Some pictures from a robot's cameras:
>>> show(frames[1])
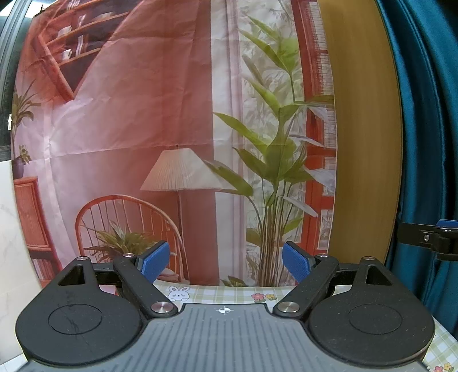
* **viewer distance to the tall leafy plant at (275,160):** 60.6 cm
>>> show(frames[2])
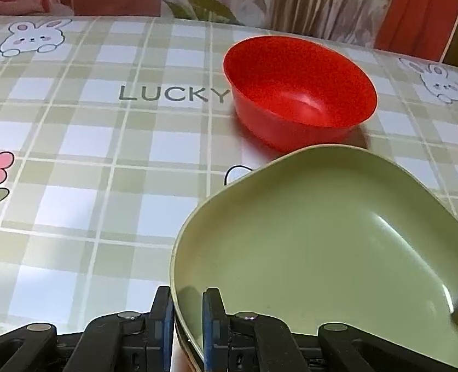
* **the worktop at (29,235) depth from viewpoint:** 22.2 cm
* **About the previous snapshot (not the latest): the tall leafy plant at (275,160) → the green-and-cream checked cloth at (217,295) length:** 46.2 cm
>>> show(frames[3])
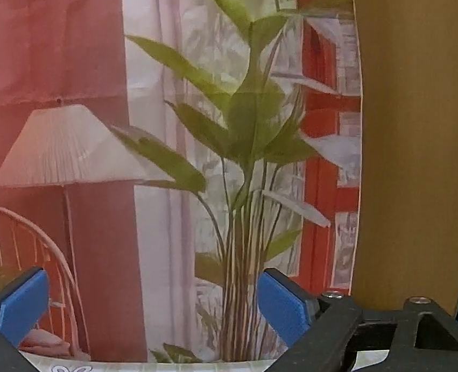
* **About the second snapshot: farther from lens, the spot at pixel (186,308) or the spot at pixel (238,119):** the spot at pixel (238,119)
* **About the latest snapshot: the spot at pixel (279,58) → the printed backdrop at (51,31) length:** 34.6 cm
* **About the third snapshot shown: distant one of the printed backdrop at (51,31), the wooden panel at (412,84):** the wooden panel
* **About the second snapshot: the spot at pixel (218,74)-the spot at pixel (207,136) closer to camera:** the spot at pixel (207,136)
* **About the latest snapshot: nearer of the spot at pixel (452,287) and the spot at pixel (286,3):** the spot at pixel (286,3)
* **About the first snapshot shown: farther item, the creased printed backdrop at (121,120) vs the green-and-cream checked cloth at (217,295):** the green-and-cream checked cloth
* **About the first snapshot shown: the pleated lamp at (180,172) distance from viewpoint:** 59.9 cm
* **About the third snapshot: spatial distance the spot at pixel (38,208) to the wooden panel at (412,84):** 68.9 cm
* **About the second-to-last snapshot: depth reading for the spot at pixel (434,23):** 46.1 cm
